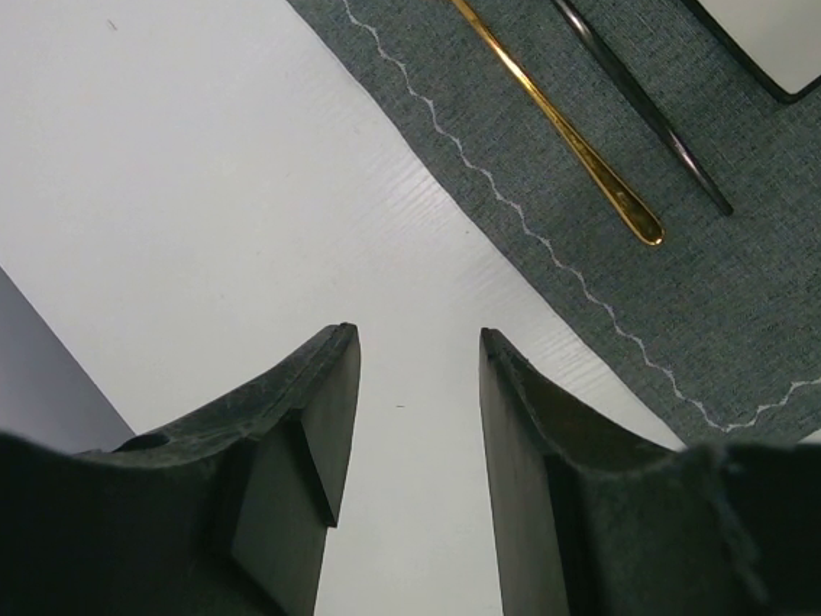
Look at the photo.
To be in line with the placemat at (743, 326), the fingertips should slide fifteen centimetres right.
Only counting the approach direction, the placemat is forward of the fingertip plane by seven centimetres.
